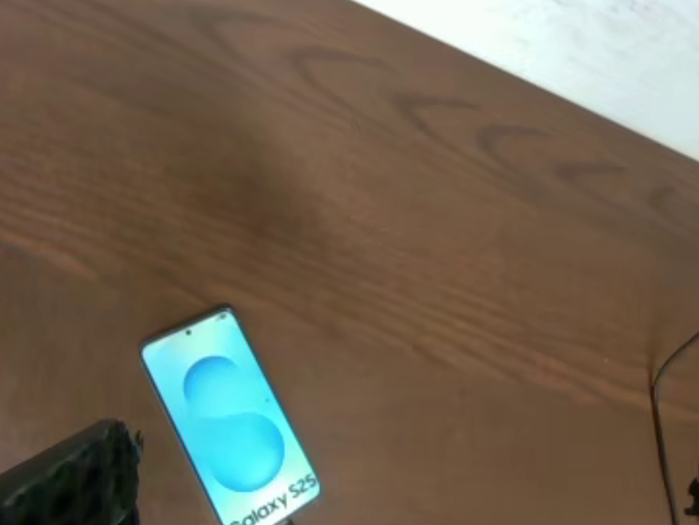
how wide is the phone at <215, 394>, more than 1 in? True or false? true
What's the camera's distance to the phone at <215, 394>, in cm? 42.4
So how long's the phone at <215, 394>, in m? 0.145
